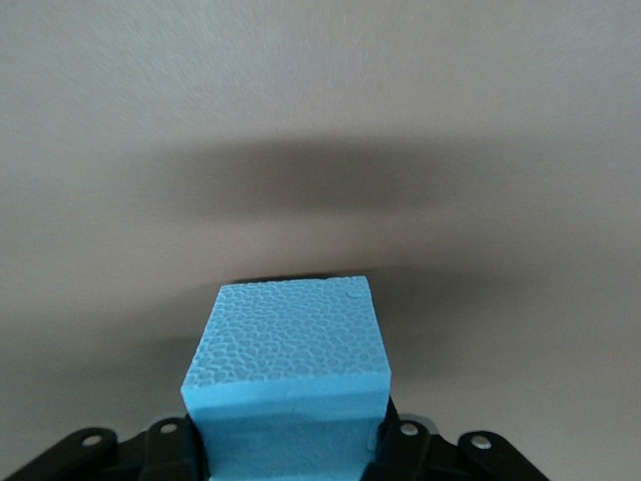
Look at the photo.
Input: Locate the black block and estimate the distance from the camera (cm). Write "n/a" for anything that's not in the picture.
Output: n/a
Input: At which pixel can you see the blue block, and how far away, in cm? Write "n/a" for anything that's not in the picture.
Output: (x=288, y=350), 12.6 cm
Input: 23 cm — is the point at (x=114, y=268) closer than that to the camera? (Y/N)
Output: Y.
